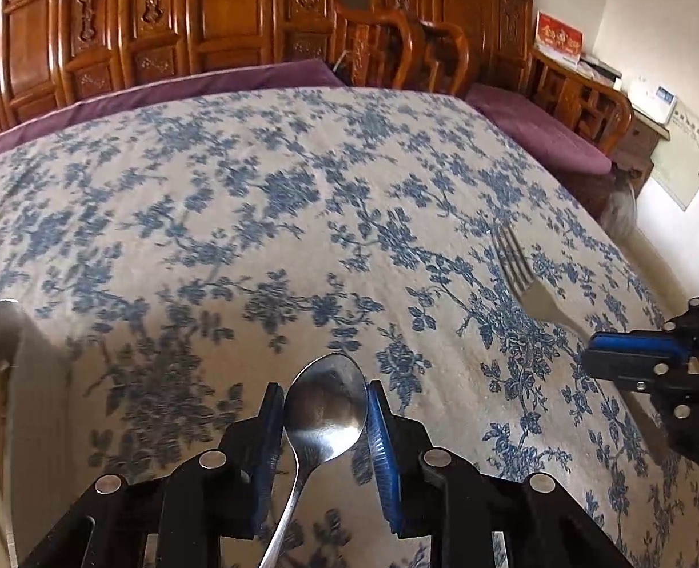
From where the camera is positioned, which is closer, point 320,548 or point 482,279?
point 320,548

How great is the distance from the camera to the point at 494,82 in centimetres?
114.4

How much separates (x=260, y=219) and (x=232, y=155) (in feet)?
0.365

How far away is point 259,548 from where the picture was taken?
0.397ft

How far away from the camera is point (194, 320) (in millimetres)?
196

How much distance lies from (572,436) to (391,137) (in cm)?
35.5

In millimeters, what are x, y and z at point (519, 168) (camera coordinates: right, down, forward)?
(220, -151, 399)

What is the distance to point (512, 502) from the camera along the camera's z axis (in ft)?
0.204

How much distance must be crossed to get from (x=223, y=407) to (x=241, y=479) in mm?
107

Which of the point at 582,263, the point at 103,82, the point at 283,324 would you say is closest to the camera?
the point at 283,324

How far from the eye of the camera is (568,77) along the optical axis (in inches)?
36.81

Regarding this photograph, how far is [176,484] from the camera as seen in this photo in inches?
2.29

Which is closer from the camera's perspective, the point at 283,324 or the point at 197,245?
the point at 283,324

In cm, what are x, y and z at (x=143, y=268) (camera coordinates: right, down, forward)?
(-14.4, -1.3, 21.7)

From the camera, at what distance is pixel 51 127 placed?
0.626 m

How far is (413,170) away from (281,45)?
2.929 feet

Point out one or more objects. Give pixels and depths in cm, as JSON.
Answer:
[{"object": "white utensil holder", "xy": [34, 374], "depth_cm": 11.6}, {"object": "fork", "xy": [519, 263], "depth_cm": 18.5}, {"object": "steel spoon", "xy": [326, 407], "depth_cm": 12.0}]

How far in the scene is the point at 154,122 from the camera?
1.230 ft
